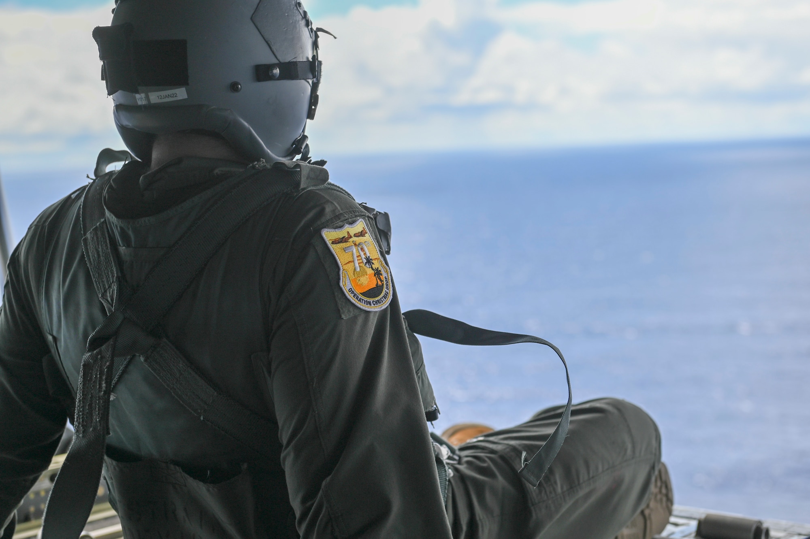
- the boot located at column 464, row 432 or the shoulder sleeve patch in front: The shoulder sleeve patch
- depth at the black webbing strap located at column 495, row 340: 4 feet
